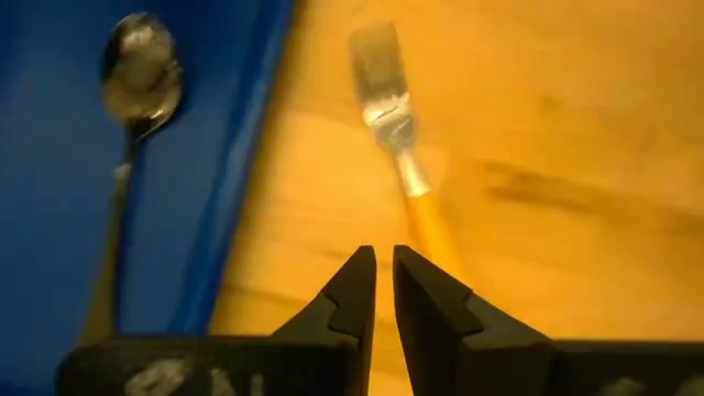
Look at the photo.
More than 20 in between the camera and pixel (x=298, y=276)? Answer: no
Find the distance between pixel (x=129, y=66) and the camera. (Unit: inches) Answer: 6.7 in
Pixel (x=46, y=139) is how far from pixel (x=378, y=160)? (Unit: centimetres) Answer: 16.9 cm
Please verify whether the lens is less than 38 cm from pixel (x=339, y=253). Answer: yes
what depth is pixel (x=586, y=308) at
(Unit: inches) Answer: 7.1 in
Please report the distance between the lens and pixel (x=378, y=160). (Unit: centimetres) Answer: 18.6 cm
